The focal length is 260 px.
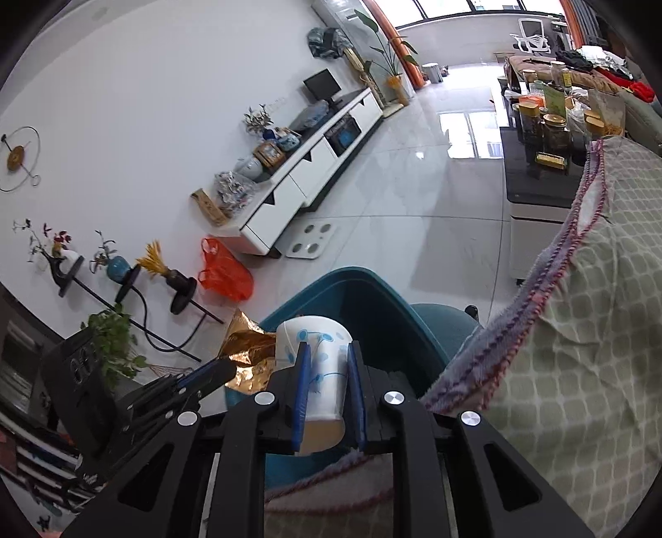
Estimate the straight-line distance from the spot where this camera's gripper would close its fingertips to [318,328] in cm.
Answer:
1.5

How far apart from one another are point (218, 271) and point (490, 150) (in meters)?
1.849

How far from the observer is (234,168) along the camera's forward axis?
1538mm

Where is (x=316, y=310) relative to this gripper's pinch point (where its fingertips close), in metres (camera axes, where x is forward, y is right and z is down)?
(0.155, -0.013, -0.008)

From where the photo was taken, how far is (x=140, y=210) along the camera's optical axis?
1.140m

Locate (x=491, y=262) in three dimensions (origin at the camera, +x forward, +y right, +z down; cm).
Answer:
(84.6, 64.7, -8.7)

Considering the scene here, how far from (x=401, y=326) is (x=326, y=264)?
112.5 centimetres

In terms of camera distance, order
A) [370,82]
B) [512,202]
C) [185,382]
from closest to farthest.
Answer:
[185,382]
[512,202]
[370,82]

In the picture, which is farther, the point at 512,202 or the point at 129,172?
the point at 129,172

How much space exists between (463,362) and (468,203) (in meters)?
1.238

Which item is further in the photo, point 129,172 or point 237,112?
point 237,112

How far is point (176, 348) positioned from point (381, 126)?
256.5cm

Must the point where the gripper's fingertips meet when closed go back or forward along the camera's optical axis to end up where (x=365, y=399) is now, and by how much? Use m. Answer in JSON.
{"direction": "back", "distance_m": 0.051}

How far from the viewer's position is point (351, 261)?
4.093ft

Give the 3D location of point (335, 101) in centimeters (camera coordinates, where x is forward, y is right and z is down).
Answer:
(203.5, 8.5, -181.3)

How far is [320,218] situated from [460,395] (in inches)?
63.11

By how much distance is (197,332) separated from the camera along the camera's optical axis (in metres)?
1.472

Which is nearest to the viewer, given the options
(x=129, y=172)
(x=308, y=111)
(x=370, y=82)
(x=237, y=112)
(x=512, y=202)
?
(x=512, y=202)

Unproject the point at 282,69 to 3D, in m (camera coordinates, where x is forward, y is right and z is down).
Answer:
(1.619, -0.396, -1.906)

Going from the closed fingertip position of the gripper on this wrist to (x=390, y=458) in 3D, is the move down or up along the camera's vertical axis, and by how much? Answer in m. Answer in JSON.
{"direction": "down", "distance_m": 0.038}

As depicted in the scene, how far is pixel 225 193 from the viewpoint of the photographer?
142.8 centimetres

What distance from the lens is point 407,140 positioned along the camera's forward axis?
1.716 metres

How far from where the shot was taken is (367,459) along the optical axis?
0.093 m

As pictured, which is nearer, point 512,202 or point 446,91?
point 512,202

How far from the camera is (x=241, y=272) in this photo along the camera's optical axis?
1537 mm

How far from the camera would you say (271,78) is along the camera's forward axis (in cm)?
157.0

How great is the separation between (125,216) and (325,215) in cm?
125.9
